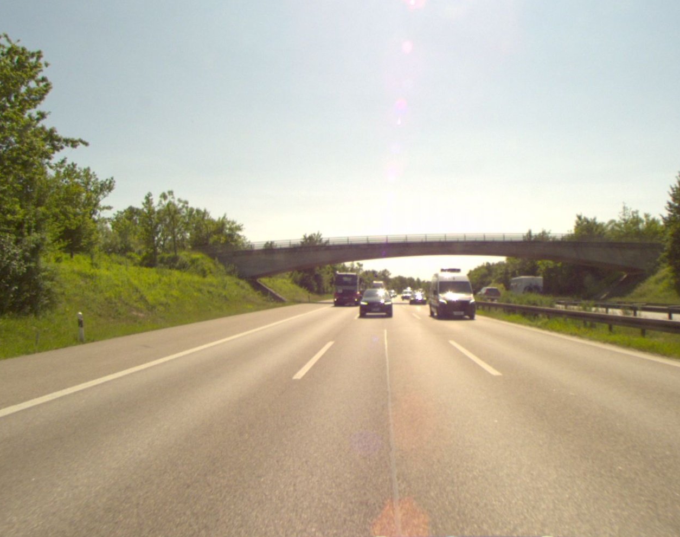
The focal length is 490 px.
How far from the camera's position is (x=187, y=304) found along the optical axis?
35.0 m

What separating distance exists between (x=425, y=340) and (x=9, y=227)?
56.9 ft

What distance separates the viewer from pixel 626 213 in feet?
248

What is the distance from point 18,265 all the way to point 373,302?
1614 centimetres

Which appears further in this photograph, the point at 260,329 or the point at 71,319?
the point at 71,319

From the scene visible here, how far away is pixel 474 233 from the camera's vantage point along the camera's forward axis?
62.3 meters

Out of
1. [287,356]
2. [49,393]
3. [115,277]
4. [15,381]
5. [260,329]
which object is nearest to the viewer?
[49,393]

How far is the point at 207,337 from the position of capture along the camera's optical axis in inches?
731

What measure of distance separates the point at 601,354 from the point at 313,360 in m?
6.81

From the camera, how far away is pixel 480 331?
18405 mm

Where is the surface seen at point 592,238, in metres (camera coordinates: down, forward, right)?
(-3.83, 60.44, 32.35)

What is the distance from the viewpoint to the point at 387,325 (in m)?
21.7

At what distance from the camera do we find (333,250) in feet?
210

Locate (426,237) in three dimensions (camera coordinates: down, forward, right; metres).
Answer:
(-3.93, 62.82, 11.38)

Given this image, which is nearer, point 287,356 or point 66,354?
point 287,356

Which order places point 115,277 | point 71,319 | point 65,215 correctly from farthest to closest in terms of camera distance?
point 65,215
point 115,277
point 71,319

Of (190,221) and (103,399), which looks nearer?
(103,399)

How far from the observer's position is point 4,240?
67.9 feet

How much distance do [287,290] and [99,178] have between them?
1152 inches

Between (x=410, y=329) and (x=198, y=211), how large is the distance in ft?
196

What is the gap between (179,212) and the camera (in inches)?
2455

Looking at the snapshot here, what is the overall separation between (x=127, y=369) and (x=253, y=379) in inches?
141

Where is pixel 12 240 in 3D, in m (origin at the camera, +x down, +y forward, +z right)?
(-0.98, 19.79, -12.16)
